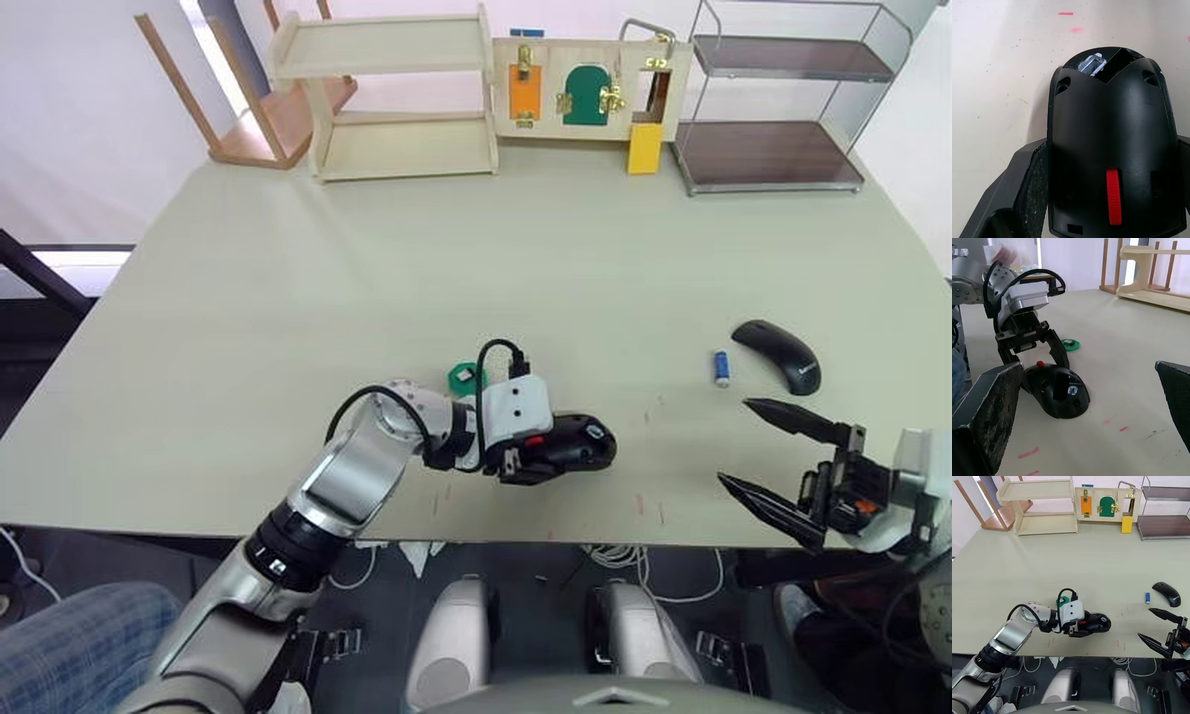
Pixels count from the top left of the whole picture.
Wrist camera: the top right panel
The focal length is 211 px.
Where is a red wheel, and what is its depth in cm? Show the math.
Pixel: (1115, 196)
Opposite edges: (1112, 168), (1115, 224)
Apparent size = √((1115 - 1112)² + (224 - 168)²) = 56 px
Actual size ≈ 1.9 cm
Distance = focal length · actual size / apparent size = 211 · 1.9 / 56 = 7.2 cm
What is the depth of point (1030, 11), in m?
0.161
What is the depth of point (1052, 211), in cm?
8.4
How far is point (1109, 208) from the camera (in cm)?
7.3
